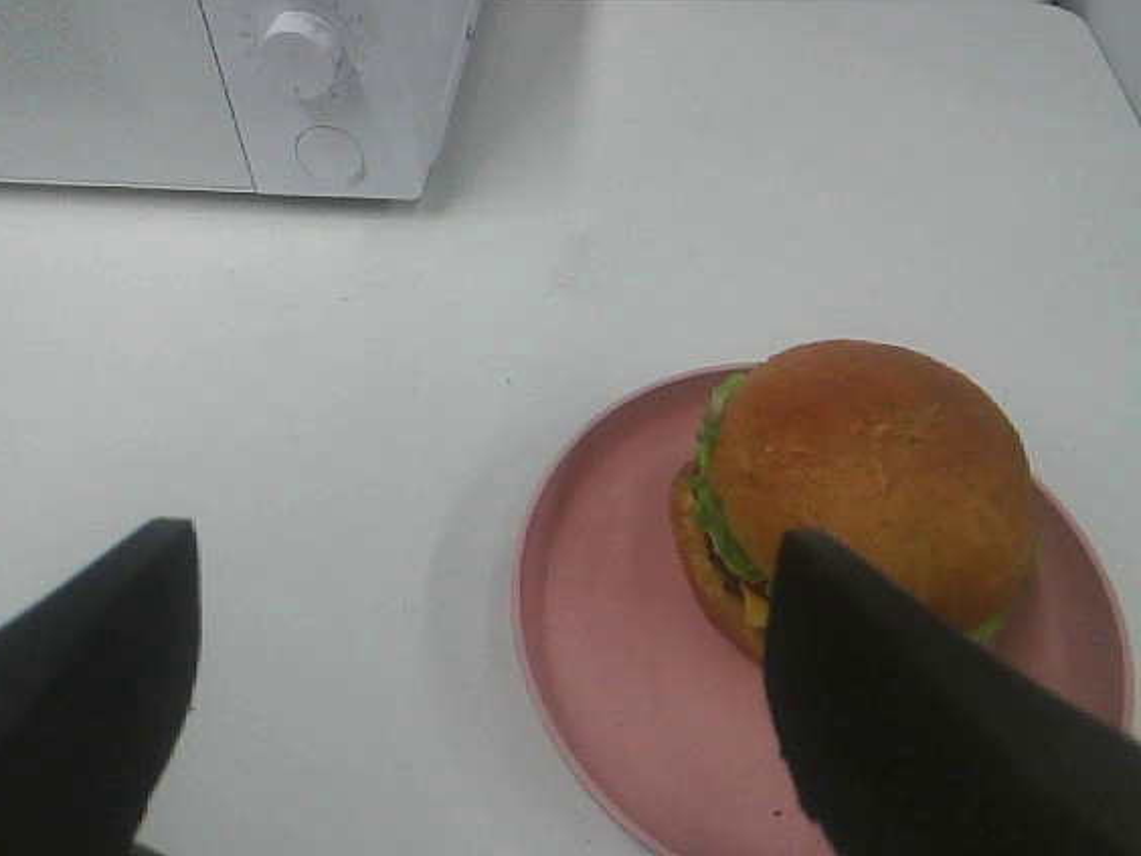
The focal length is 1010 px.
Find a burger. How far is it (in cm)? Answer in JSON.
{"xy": [868, 462], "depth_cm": 30.1}
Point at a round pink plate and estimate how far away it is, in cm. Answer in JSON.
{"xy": [605, 644], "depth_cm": 37.1}
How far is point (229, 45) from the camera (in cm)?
48.2
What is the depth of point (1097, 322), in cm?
47.2
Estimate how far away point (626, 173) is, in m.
0.566
